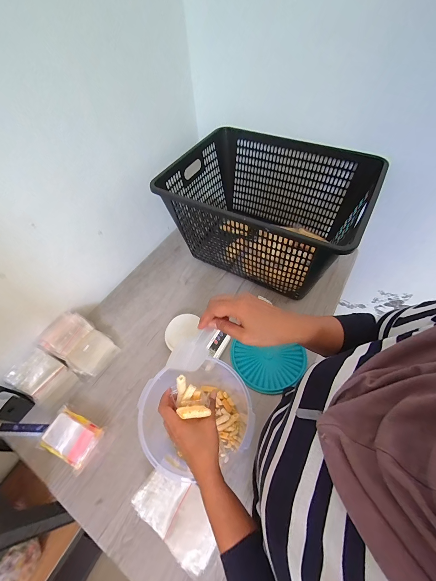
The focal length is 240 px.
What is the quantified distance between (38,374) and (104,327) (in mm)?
201

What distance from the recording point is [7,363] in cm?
63.4

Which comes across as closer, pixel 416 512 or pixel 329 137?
pixel 416 512

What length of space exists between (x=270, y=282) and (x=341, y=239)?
0.853 ft

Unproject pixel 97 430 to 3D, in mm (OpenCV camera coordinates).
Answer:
(-288, 335, 577)

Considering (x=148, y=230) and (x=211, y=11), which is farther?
(x=148, y=230)

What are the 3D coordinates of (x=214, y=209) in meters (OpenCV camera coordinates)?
(-0.009, -0.198, 0.590)

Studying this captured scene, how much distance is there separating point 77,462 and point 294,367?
560 millimetres

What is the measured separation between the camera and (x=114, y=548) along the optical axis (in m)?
0.49

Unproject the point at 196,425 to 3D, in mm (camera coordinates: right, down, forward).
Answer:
(-35, 220, 392)

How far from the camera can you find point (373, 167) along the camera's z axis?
0.73 metres

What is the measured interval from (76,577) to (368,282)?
5.609 feet

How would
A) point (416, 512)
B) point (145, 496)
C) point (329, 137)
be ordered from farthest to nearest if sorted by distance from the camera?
point (329, 137) → point (145, 496) → point (416, 512)

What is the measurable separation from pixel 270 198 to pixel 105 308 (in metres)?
0.73

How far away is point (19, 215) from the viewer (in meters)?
0.54

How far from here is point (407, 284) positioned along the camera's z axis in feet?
3.19

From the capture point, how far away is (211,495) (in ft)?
1.11

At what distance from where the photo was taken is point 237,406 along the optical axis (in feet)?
2.01

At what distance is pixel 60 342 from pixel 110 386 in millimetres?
185

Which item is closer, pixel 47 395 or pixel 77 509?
pixel 77 509

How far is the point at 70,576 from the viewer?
0.96 m

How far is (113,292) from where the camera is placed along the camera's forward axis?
85.5 cm

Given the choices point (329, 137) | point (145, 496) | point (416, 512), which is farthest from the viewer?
point (329, 137)
